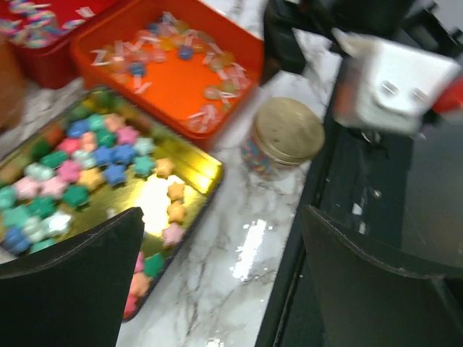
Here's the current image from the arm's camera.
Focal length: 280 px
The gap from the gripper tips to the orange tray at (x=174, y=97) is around 11 in.
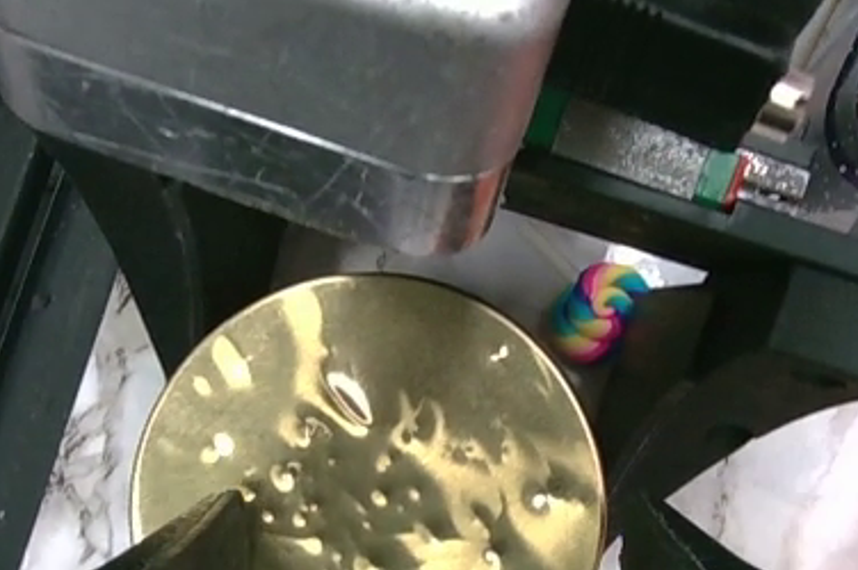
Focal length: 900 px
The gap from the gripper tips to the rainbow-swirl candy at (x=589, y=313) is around 3 in.
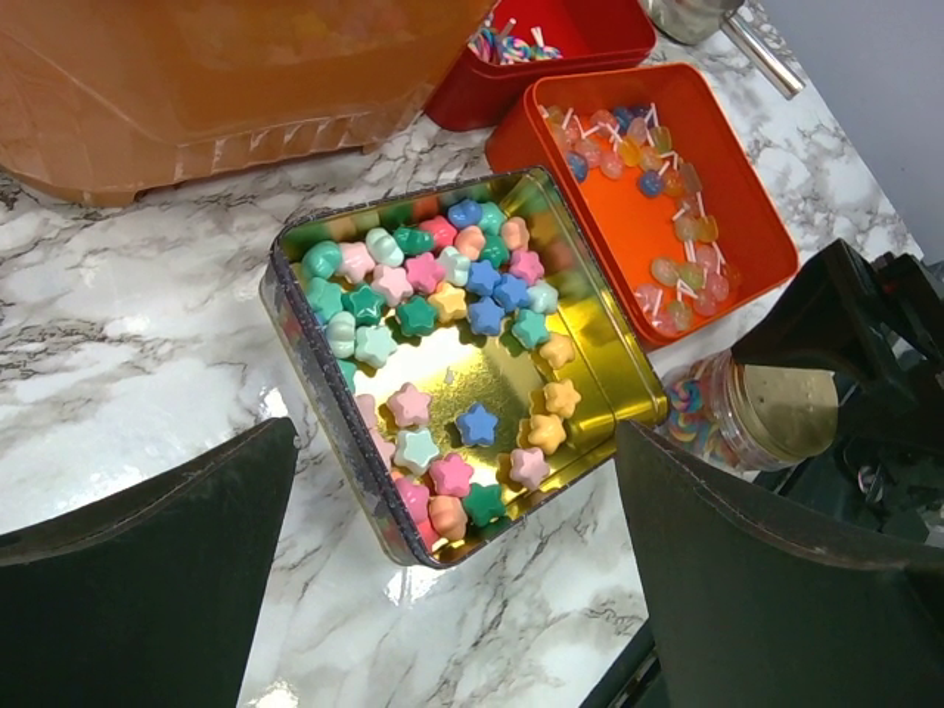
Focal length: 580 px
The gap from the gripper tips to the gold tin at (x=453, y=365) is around 7 in.
